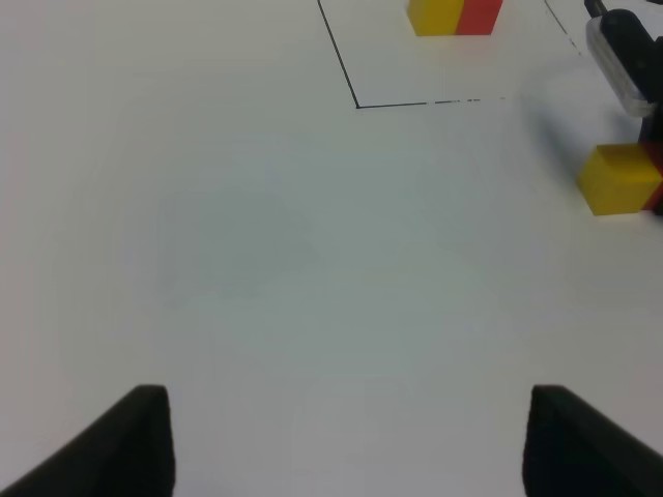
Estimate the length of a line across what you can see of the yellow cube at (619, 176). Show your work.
Actual span ~ 5.0 cm
Opposite edges: (619, 145), (621, 213)
Apparent span = sqrt((621 - 619)**2 + (213 - 145)**2) = 68 px
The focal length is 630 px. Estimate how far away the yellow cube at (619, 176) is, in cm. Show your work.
Distance = focal length * actual span / apparent span = 630 * 5.0 / 68 = 46.3 cm
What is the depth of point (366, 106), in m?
0.51
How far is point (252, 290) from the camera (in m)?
0.39
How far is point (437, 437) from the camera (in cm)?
34.6
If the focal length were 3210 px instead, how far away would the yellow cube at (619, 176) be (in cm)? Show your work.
Distance = focal length * actual span / apparent span = 3210 * 5.0 / 68 = 236.0 cm
